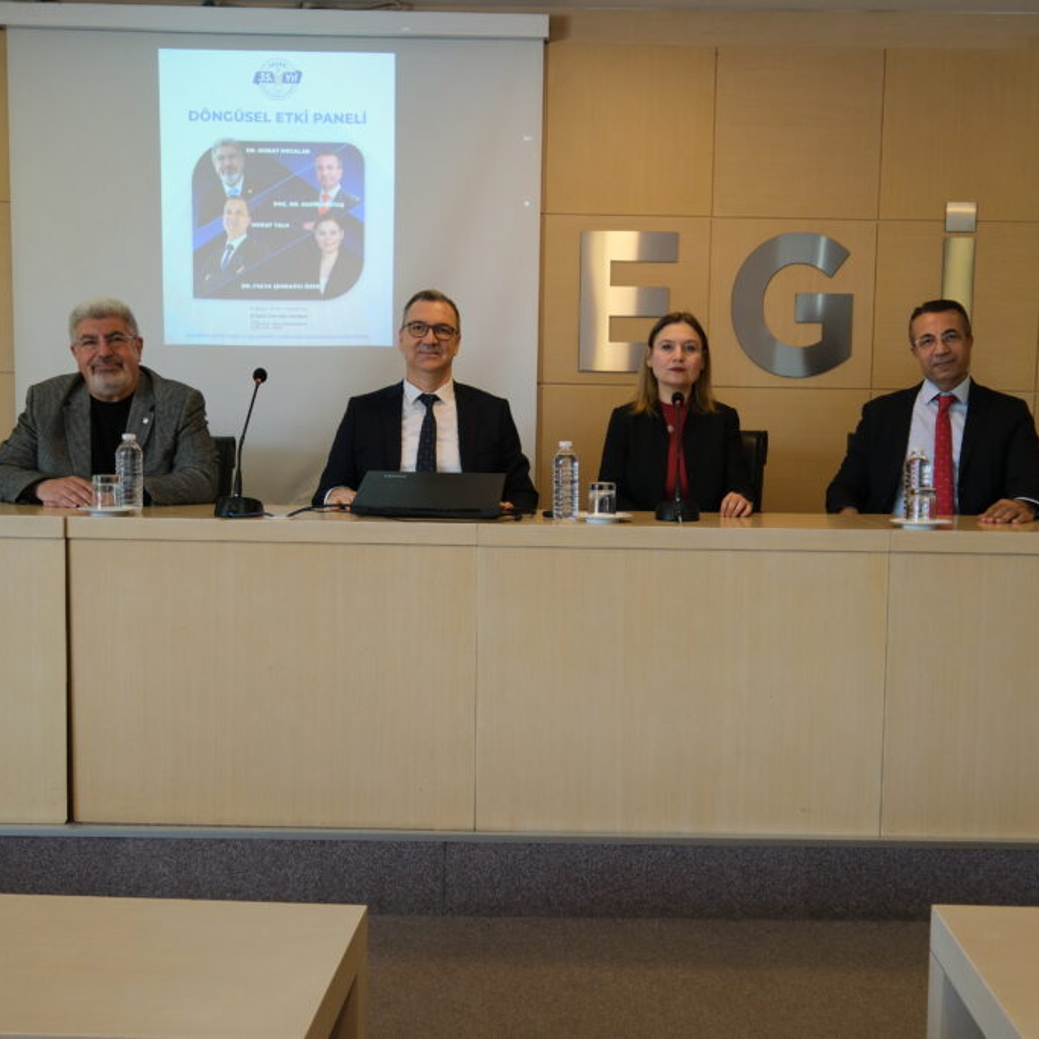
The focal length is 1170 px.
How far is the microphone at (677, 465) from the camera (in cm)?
290.7
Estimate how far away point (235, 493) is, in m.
2.808
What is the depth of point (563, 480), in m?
2.847
